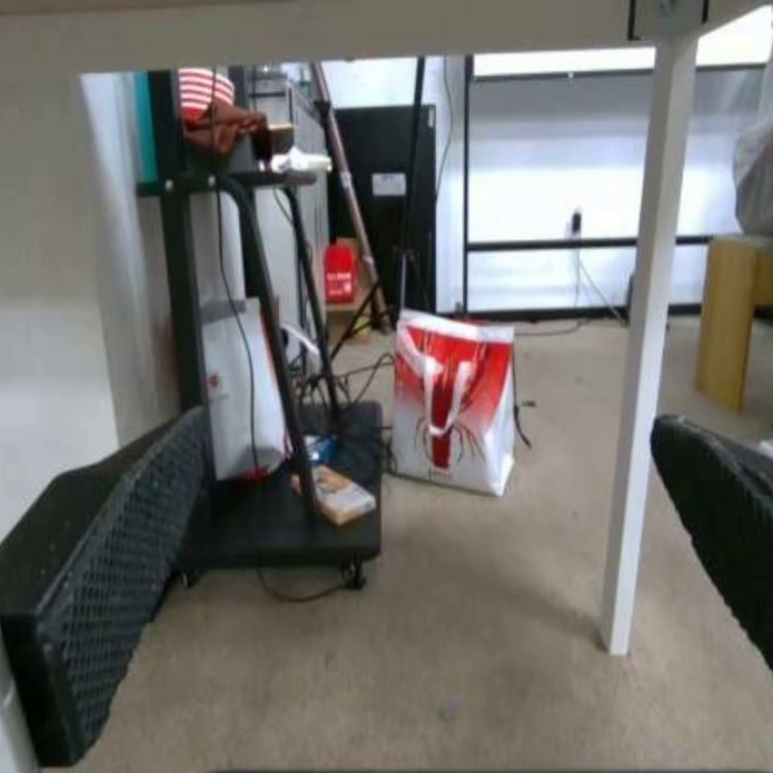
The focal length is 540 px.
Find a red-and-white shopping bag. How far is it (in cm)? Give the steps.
Position in the image: (455, 429)
Opposite edges: (395, 401), (512, 405)
Size in the image = sqrt((512 - 395)^2 + (405 - 401)^2) = 117 px
Actual size: about 28.5 cm
Depth = focal length * actual size / size in the image = 540 * 28.5 / 117 = 131.5 cm
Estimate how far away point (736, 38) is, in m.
2.331
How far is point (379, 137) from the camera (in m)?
2.649
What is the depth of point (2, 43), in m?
0.635
